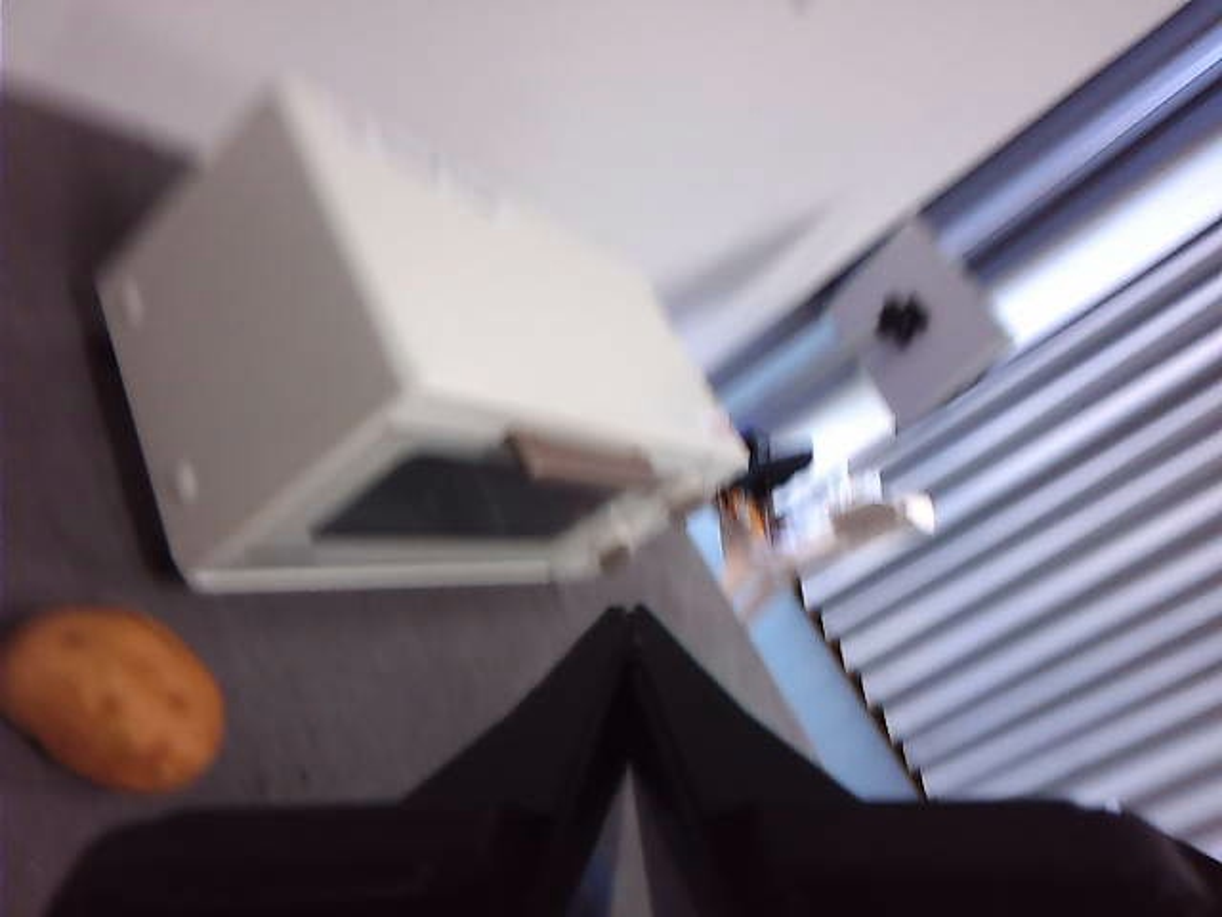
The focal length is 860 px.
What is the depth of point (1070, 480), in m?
2.962
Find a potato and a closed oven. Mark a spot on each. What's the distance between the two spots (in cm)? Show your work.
Potato: pixel (109, 698), depth ≈ 35.4 cm
Closed oven: pixel (401, 411), depth ≈ 37.2 cm
Gap in the image plane ≈ 16.4 cm
Depth gap = 37.2 - 35.4 = 1.8 cm
Straight-line distance = √(gap in the image plane² + depth gap²) = √(16.4² + 1.8²) = 16.5 cm
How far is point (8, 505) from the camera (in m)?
0.429
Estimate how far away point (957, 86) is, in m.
1.194
